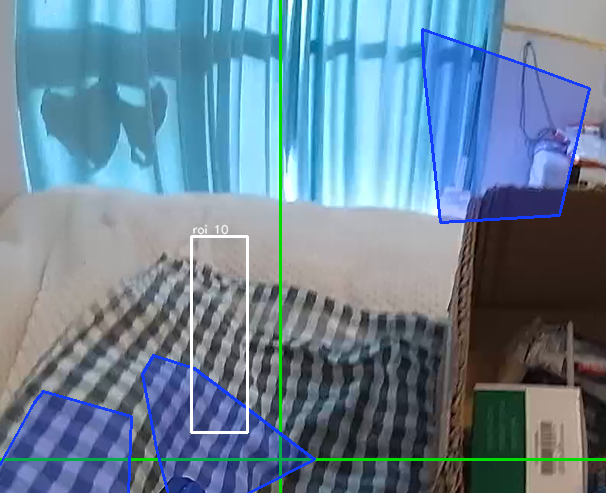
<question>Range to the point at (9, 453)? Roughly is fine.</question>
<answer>approx. 19 cm</answer>
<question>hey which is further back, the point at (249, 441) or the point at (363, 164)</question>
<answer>the point at (363, 164)</answer>
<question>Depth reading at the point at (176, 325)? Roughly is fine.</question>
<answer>approx. 38 cm</answer>
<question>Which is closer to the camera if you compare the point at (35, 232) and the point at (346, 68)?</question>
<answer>the point at (35, 232)</answer>
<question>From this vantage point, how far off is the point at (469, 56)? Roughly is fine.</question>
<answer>approx. 198 cm</answer>
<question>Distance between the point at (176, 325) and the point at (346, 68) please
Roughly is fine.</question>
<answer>approx. 206 cm</answer>
